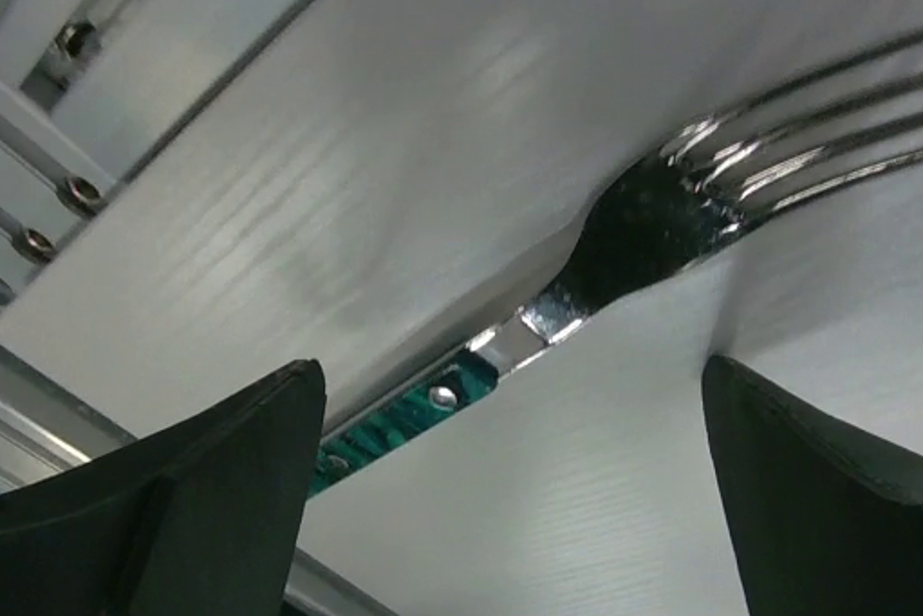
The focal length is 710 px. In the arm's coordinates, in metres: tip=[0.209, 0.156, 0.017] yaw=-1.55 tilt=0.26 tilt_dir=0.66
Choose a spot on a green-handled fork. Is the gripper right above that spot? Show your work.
Green-handled fork: at (680, 206)
Where the gripper would land: (514, 368)
Error right in the image ≈ 0.030 m
Error up in the image ≈ 0.042 m
Image right, in the arm's axes = (cos(yaw), sin(yaw)) = (cos(-1.55), sin(-1.55)) = (0.021, -1.000)
Image up, in the arm's axes = (-sin(yaw), cos(yaw)) = (1.000, 0.021)
Move = error right * image right + error up * image up = 0.030 * (0.021, -1.000) + 0.042 * (1.000, 0.021) = (0.043, -0.029) m
Target = tip + move = (0.209, 0.156) + (0.043, -0.029) = (0.252, 0.127) m
Length of the move = sqrt(0.043^2 + (-0.029)^2) = 0.052 m
Lined up (within 0.02 m)? 0.052 >= 0.02, so no
